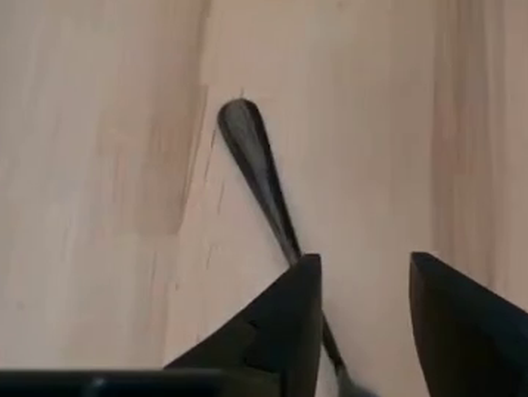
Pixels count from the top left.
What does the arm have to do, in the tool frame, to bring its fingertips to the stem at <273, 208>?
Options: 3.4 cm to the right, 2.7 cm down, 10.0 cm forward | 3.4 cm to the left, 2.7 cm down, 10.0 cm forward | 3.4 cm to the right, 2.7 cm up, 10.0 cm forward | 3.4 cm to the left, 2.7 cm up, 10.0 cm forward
3.4 cm to the left, 2.7 cm down, 10.0 cm forward
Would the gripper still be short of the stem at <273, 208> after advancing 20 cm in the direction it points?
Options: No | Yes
No
